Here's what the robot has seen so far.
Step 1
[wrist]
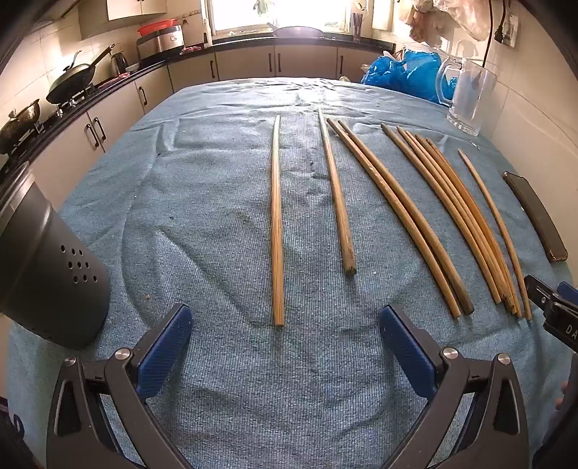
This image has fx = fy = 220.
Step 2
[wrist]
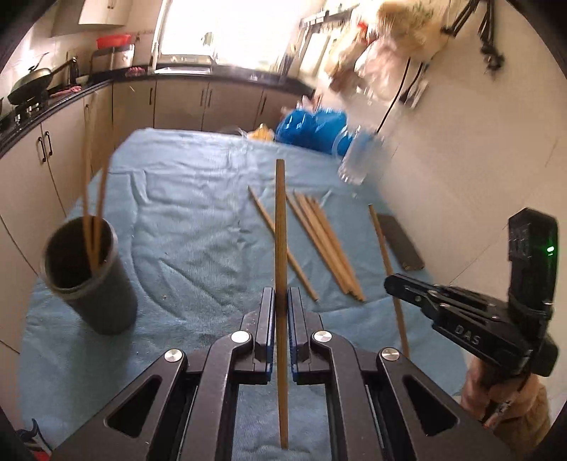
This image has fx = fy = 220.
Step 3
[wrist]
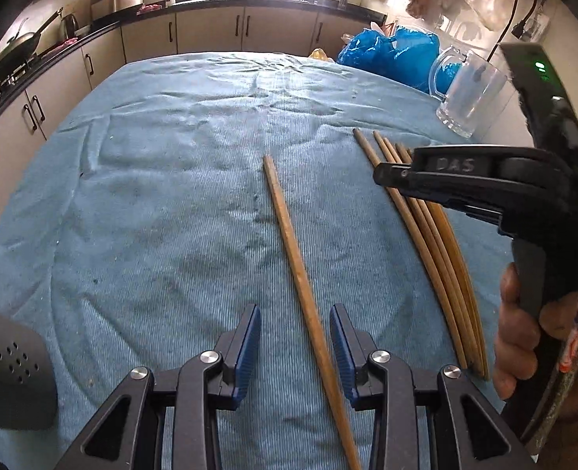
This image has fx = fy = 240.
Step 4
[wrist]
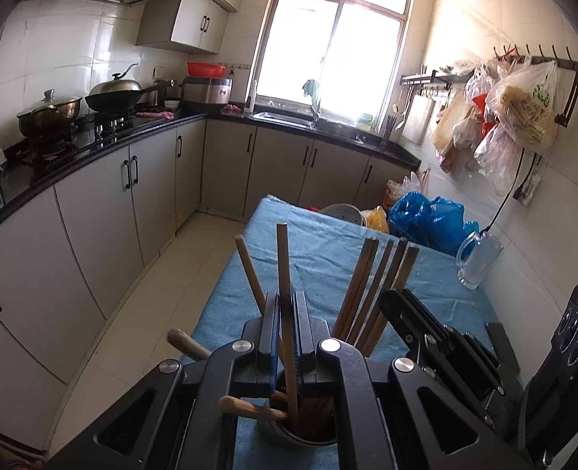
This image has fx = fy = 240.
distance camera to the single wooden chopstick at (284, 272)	12 centimeters
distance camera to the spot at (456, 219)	70 centimeters
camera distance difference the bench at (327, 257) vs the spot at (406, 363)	42 centimeters
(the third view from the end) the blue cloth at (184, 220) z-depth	30 centimeters
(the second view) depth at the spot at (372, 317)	28 centimeters
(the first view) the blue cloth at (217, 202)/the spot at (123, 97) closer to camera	the blue cloth at (217, 202)
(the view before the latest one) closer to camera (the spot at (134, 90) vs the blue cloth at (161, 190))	the blue cloth at (161, 190)
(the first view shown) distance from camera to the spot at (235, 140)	21 centimeters
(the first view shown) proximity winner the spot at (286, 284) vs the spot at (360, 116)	the spot at (286, 284)
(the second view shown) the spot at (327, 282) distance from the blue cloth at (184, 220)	23 centimeters
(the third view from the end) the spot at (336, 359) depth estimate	7 centimeters
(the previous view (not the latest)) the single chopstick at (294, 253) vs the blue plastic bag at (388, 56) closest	the single chopstick
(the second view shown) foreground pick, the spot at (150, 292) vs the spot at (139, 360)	the spot at (139, 360)
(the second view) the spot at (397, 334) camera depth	27 centimeters
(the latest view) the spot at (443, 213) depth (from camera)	73 centimeters
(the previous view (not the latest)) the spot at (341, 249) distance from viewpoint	16 centimeters
